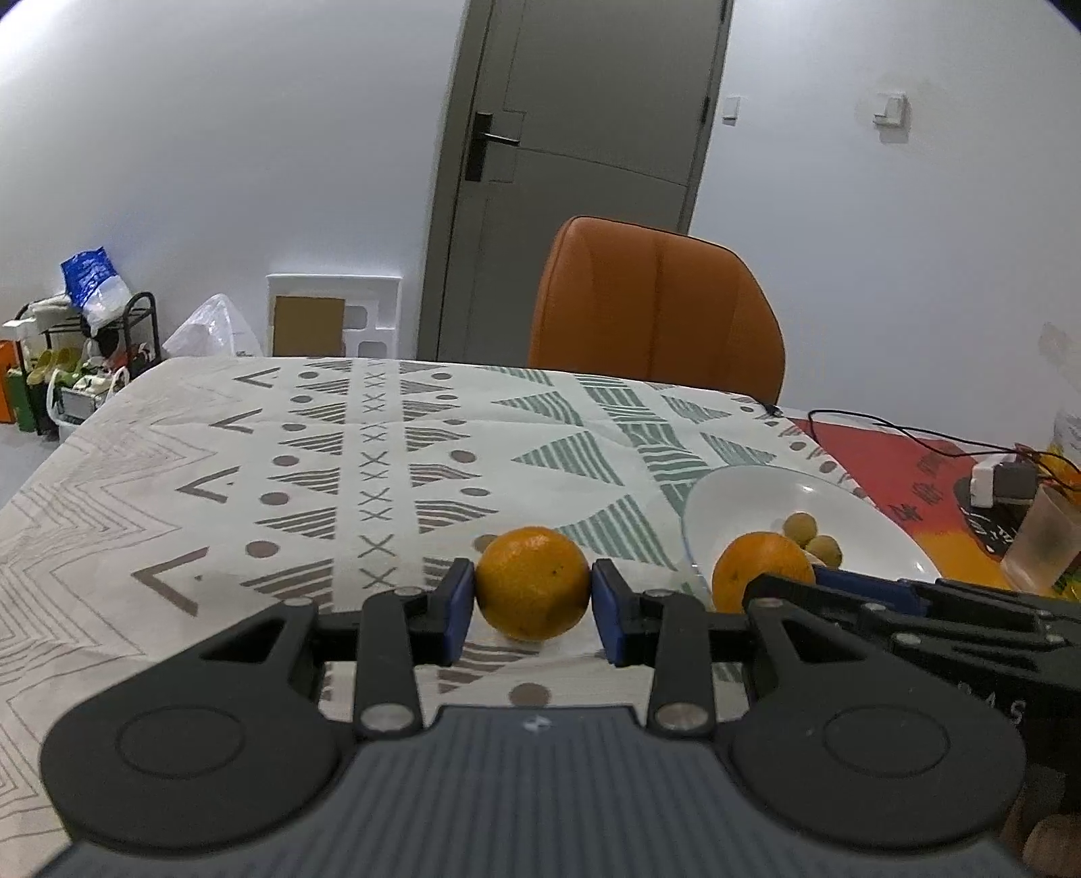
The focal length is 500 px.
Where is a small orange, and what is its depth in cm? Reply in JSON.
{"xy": [531, 571], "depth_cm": 13.3}
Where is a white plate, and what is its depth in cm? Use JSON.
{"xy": [737, 501], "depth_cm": 32.6}
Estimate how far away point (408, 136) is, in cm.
132.9
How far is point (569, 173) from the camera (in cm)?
149.1
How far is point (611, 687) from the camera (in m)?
0.215
